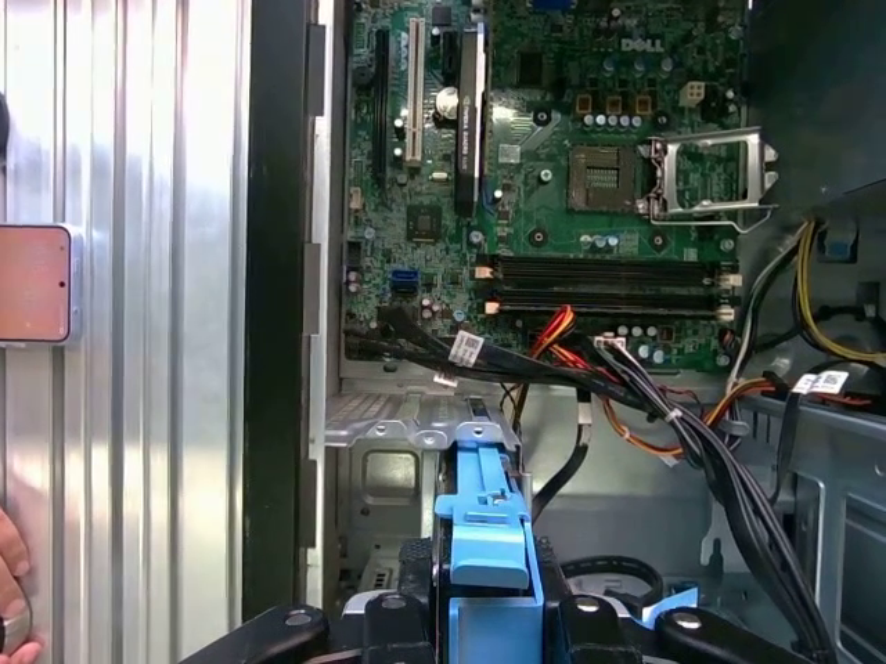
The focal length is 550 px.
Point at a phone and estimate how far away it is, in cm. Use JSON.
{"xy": [31, 285], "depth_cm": 35.1}
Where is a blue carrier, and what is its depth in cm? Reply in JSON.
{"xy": [483, 531], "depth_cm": 13.0}
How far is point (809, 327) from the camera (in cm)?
31.6
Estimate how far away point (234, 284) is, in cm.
35.9
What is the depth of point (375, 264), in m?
0.341
